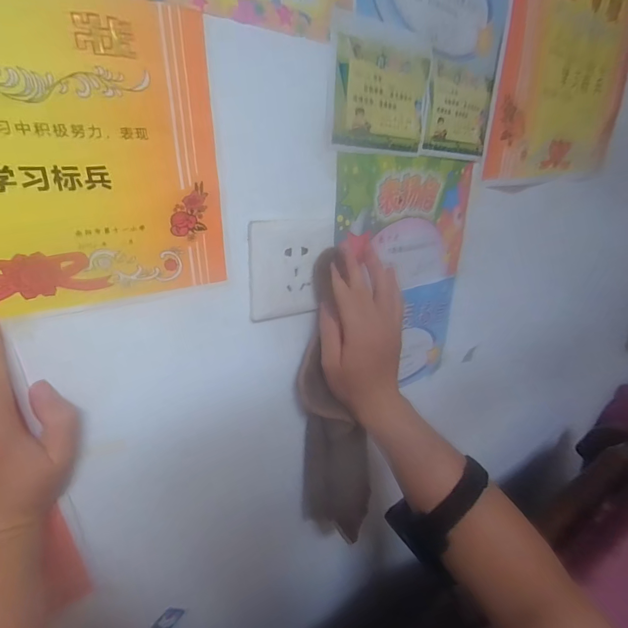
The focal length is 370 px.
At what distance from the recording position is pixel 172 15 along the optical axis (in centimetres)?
23.0

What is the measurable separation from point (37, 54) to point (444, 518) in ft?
1.495

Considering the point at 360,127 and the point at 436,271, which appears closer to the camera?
the point at 360,127

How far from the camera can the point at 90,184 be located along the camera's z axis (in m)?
0.233

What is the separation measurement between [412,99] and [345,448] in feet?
1.229

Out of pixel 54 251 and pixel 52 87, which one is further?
pixel 54 251

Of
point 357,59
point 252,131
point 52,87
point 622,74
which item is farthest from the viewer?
point 622,74

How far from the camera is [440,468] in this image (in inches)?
13.64

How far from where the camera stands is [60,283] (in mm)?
240

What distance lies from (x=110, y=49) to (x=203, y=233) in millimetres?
121

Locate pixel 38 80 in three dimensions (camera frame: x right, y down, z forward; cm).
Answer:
(-15.4, -13.0, 20.4)

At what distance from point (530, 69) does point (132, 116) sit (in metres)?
0.445

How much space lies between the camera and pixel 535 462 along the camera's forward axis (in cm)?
111.5

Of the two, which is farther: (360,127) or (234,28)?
(360,127)

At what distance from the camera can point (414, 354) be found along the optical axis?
480 mm

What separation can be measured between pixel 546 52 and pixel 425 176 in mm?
224

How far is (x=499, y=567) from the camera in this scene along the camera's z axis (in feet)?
1.064

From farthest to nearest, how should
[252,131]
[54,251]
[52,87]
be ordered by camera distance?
[252,131]
[54,251]
[52,87]

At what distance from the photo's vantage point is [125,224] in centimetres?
25.0

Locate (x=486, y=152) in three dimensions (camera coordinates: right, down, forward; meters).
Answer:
(0.208, -0.196, 0.443)

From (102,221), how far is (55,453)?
15.9cm

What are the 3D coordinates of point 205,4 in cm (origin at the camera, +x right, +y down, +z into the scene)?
(-7.0, -20.0, 23.7)

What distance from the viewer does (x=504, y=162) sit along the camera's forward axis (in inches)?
18.38
